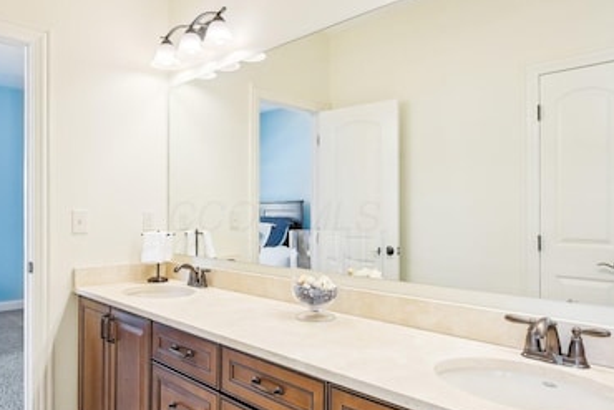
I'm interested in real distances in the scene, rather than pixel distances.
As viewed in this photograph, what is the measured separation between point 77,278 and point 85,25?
134 cm

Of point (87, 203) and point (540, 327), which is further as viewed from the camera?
point (87, 203)

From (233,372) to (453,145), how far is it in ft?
3.49

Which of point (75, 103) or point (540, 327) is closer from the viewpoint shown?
point (540, 327)

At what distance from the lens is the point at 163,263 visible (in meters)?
2.69

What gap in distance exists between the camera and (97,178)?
2486 millimetres

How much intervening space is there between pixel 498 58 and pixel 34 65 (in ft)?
6.87

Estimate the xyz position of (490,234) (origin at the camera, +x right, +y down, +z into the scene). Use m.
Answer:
(0.59, 0.10, 1.58)

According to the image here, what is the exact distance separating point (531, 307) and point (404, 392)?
61 centimetres

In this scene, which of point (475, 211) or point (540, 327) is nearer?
point (540, 327)

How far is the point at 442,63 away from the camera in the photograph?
67.4 inches

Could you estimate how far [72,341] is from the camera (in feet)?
7.86

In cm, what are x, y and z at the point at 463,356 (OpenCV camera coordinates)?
(44, 43, 136)

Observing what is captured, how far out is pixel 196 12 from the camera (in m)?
2.67

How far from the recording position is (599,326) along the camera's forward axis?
4.37 feet

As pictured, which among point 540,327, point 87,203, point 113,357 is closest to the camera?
point 540,327

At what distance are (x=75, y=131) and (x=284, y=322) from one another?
1543 mm

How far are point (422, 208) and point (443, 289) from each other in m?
0.30

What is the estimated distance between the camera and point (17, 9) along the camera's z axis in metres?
2.22

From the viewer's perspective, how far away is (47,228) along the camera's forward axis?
2273 millimetres

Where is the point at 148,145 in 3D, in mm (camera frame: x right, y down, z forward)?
(-937, -349, 2729)

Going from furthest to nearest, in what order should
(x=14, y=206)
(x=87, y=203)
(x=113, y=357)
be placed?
(x=14, y=206)
(x=87, y=203)
(x=113, y=357)

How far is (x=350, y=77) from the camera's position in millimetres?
1966
